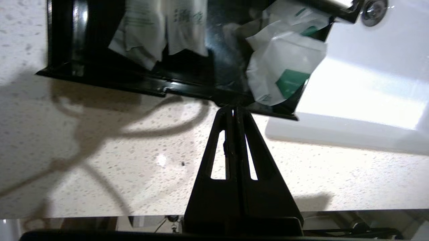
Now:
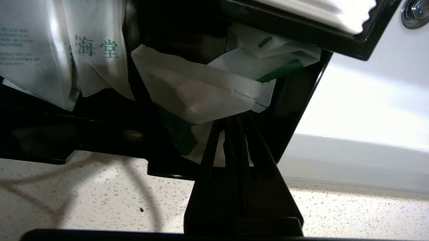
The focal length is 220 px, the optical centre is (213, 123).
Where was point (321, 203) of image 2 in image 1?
[318, 154]
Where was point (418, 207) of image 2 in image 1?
[386, 157]
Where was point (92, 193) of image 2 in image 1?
[145, 149]
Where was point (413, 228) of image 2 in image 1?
[383, 176]
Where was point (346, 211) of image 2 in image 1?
[336, 162]
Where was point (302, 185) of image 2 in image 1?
[304, 139]
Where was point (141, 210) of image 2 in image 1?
[183, 164]
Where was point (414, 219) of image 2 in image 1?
[384, 168]
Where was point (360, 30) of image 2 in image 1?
[350, 5]
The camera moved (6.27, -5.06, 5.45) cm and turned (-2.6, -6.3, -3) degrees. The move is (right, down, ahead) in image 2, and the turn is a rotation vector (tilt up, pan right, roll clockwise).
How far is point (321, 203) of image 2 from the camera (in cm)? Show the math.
Match in image 1: (318, 154)
Lens distortion: small
With the camera's turn undone = (318, 154) rotated by (2.6, 6.3, 3) degrees = (347, 152)
Shift in y = 152 - 203 = -51 px
Pixels from centre = 152 - 123 = 29 px
Depth = (focal length * move down - pixels from centre * move ahead) / shift = (220 * (-5.06) - 29 * 5.45) / (-51) = (-1113.2 - 158.05) / (-51) = -1271.25 / (-51) = 24.9 cm
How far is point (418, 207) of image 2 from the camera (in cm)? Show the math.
Match in image 1: (386, 157)
Lens distortion: small
With the camera's turn undone = (386, 157) rotated by (2.6, 6.3, 3) degrees = (425, 160)
Shift in y = 160 - 207 = -47 px
Pixels from centre = 160 - 123 = 37 px
Depth = (focal length * move down - pixels from centre * move ahead) / shift = (220 * (-5.06) - 37 * 5.45) / (-47) = (-1113.2 - 201.65) / (-47) = -1314.85 / (-47) = 28.0 cm
